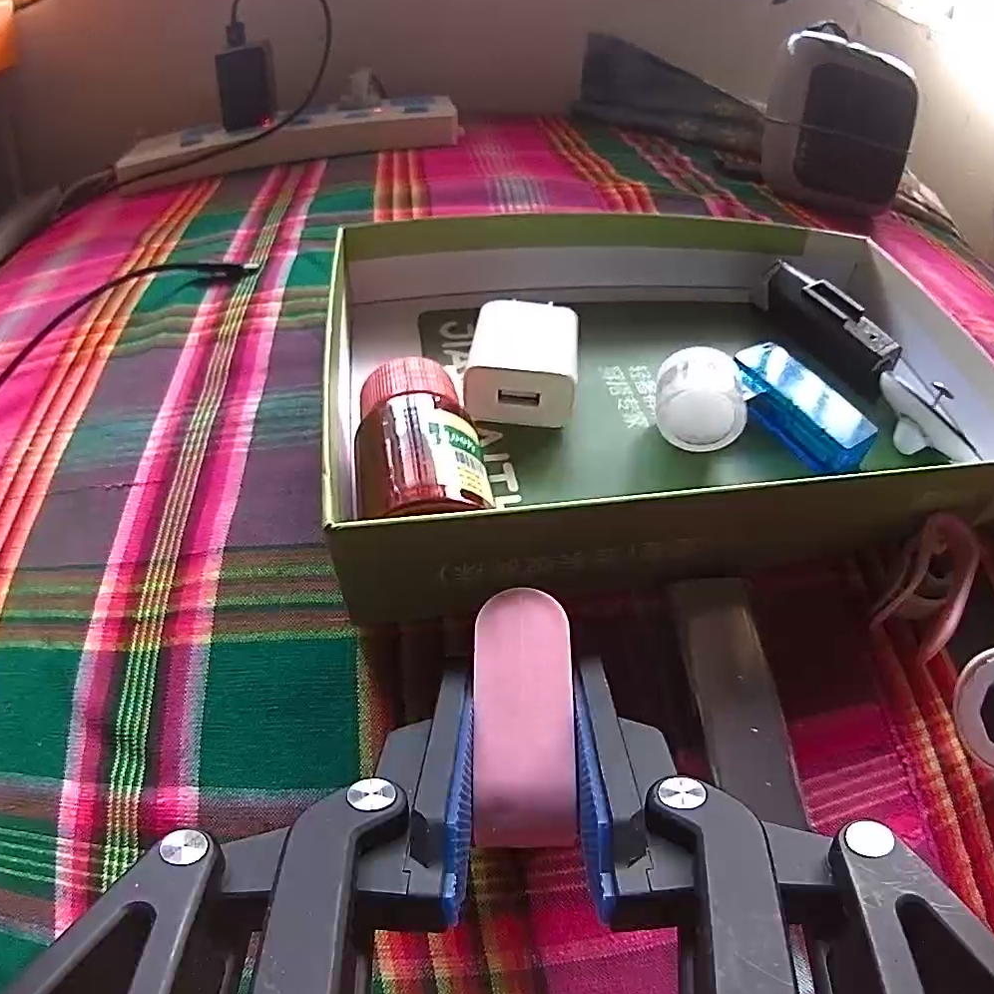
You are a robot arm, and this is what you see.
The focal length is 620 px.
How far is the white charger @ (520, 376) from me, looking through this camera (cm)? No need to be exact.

17 centimeters

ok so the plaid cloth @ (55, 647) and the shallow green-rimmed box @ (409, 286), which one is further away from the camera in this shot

the shallow green-rimmed box

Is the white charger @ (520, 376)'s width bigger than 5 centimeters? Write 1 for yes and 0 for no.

0

